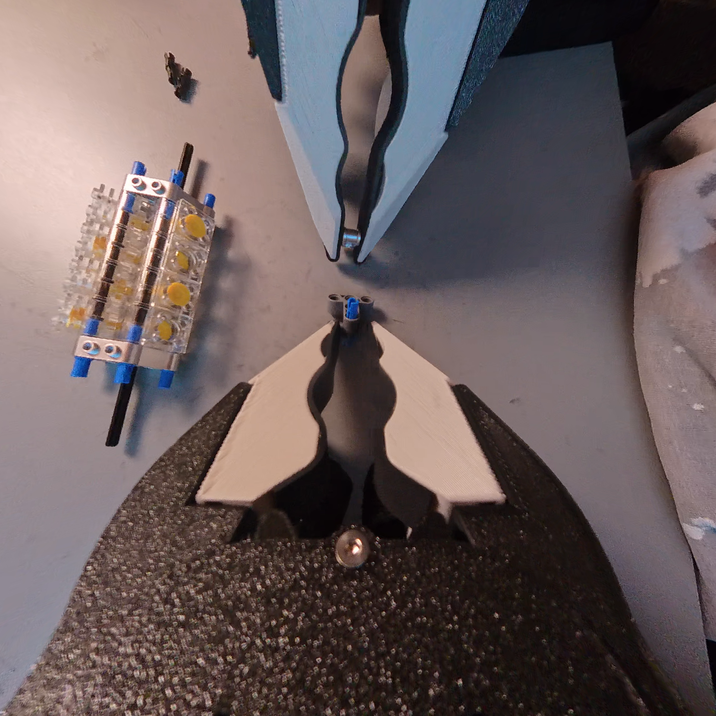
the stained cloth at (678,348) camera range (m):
0.142
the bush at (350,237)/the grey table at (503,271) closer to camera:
bush
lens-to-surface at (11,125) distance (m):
0.152
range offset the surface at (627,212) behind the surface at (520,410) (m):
0.026
